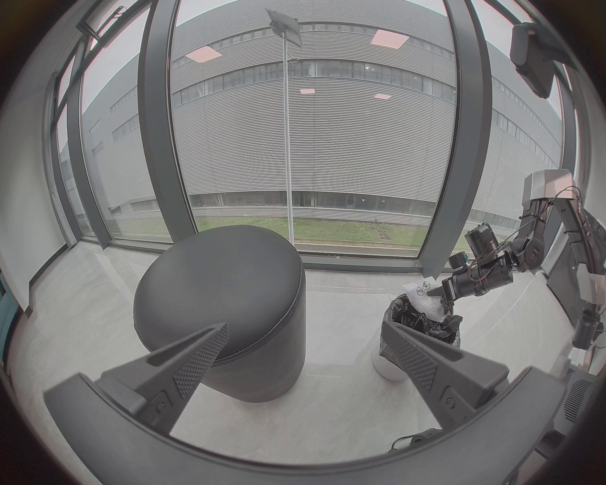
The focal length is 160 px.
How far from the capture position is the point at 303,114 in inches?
22.66

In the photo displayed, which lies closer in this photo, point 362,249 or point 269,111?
point 269,111

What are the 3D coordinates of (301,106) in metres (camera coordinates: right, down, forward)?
(-0.007, -0.567, 0.556)

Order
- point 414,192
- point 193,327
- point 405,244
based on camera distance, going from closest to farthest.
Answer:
point 193,327
point 414,192
point 405,244

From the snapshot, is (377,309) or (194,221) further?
(194,221)

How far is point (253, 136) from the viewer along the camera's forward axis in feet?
2.093

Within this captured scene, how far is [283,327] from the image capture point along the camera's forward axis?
19.1 centimetres

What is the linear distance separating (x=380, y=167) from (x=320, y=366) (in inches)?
33.04

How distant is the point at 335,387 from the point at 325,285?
0.458 m

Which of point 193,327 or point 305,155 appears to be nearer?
point 193,327

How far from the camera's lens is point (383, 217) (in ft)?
2.576

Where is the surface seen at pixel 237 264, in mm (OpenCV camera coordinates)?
(-104, 34, 252)

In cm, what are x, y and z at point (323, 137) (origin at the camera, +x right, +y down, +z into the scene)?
(8.8, -44.9, 62.1)

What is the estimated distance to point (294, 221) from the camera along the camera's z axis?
2.796 ft

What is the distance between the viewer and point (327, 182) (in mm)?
726

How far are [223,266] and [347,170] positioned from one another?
25.85 inches

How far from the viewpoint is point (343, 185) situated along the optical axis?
2.383 ft

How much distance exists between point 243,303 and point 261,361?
80mm

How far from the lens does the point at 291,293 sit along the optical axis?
0.720ft

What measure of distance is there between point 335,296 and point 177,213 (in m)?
0.958

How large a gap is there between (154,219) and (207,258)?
1.184 metres

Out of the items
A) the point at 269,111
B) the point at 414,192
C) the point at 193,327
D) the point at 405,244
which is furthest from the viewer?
the point at 405,244

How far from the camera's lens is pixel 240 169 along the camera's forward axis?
724 mm
